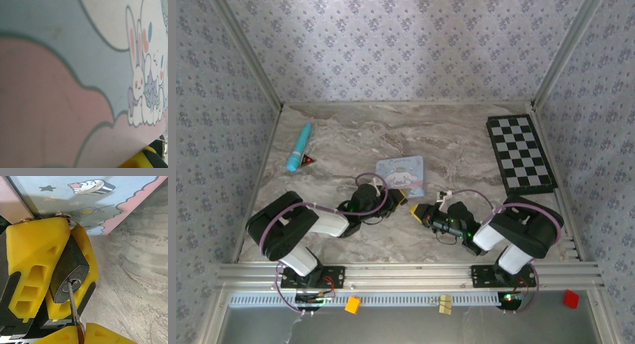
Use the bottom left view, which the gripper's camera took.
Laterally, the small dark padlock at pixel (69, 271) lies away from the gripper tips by 0.5 cm left.
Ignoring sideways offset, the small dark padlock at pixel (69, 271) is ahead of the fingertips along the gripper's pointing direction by 2.5 cm.
